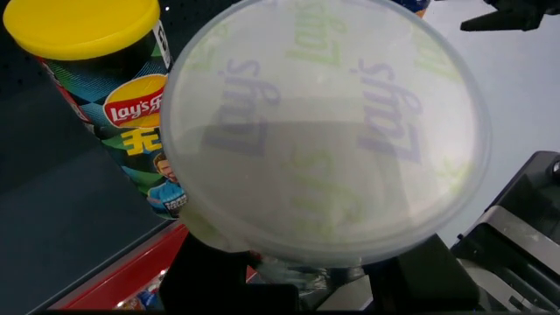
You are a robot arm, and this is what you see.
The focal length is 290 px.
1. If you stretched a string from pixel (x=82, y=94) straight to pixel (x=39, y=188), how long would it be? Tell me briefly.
About 23.7 cm apart.
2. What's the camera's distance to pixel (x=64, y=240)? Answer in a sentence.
I'd estimate 28.4 cm.
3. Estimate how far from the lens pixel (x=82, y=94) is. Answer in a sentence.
It's about 15.2 cm away.
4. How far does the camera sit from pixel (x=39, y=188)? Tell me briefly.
About 31.5 cm.
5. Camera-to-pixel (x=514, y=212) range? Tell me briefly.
48.1 cm.
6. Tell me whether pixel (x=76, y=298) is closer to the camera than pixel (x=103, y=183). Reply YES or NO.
YES
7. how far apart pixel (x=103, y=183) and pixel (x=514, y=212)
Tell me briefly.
Around 62.1 cm, point to point.
